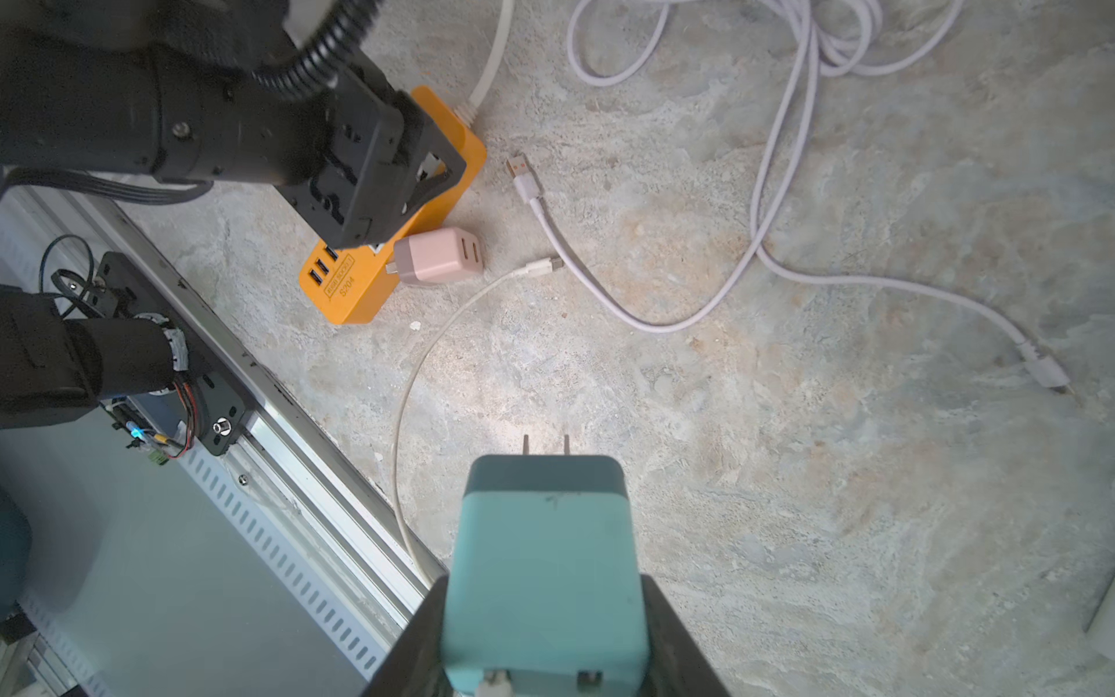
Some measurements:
The pink adapter or the teal charger plug, which one's closer?
The teal charger plug.
Checking: how far is the stone table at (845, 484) from my camera right now?
242 millimeters.
What is the longest measurement of the pink adapter?
62 millimeters.
